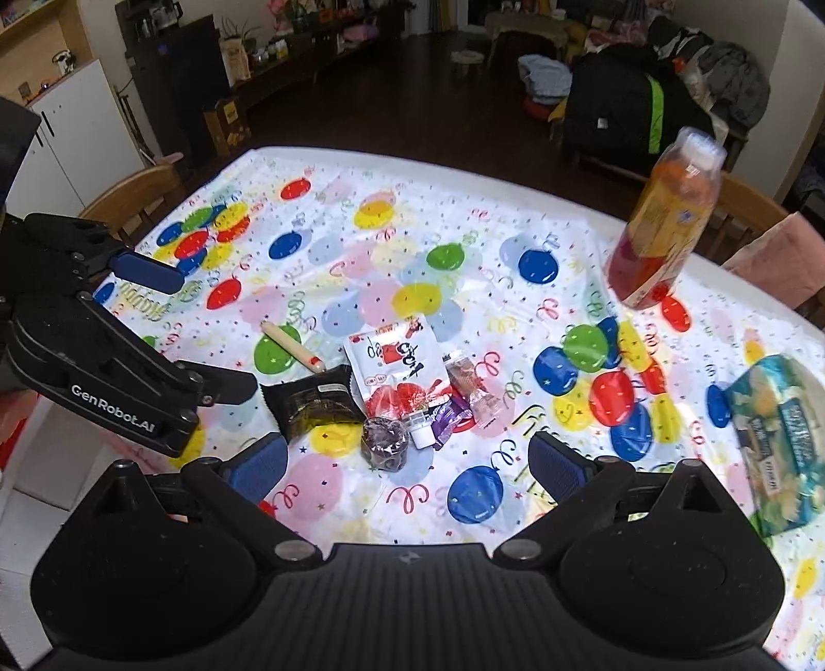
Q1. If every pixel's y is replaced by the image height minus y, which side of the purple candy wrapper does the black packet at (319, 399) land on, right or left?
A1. Left.

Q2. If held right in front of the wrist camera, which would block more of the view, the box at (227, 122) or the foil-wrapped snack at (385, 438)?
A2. The box.

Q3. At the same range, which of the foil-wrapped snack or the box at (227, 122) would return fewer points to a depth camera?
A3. The foil-wrapped snack.

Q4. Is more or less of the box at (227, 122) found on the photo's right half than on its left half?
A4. Less.

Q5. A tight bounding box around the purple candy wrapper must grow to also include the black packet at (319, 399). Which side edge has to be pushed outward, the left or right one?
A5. Left.

